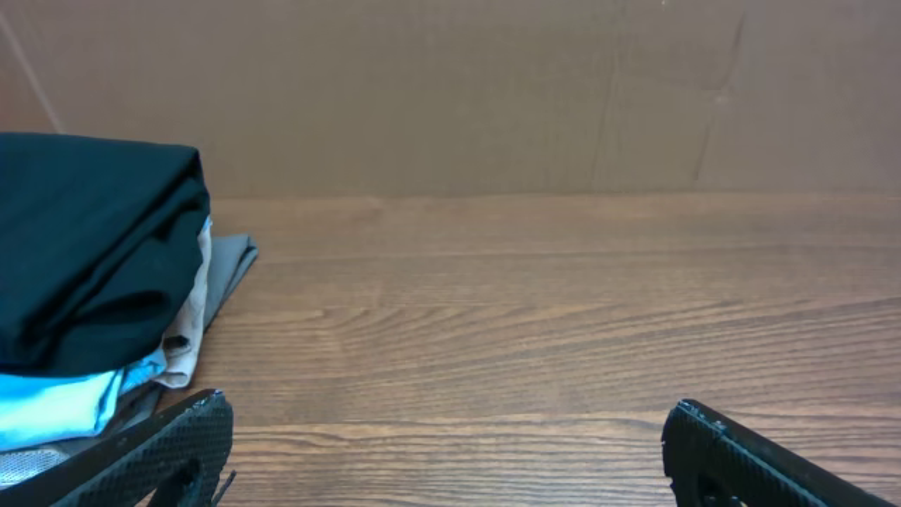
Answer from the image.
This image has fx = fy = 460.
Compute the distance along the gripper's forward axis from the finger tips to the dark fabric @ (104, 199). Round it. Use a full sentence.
In the gripper's forward direction, the gap from the tips to the dark fabric @ (104, 199) measures 0.23m.
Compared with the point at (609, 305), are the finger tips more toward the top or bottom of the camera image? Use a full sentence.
The finger tips are nearer the bottom of the camera image than the point at (609, 305).
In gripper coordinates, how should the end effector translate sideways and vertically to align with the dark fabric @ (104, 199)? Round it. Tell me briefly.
It's 0.24m left and 0.03m down in the gripper's frame.
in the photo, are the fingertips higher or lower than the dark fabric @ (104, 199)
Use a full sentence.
In the photo, the fingertips appear lower than the dark fabric @ (104, 199).
